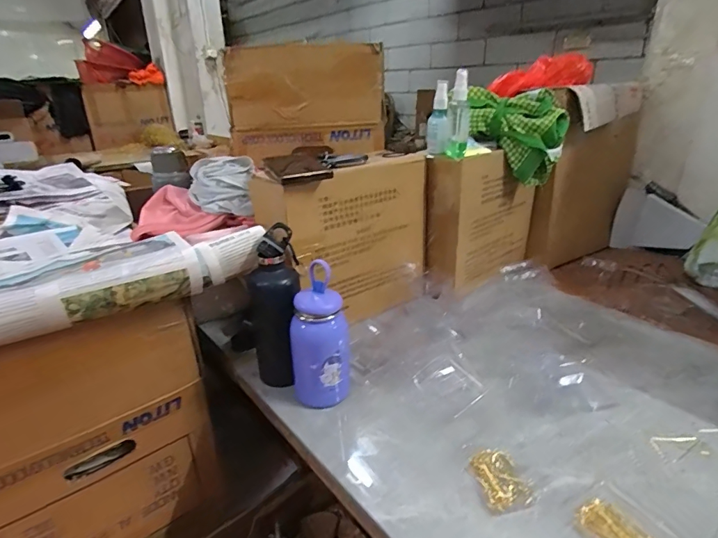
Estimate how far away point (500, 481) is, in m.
0.444
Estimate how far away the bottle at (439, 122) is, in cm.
75.1
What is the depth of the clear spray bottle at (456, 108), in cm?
71.9
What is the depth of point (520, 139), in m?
0.772
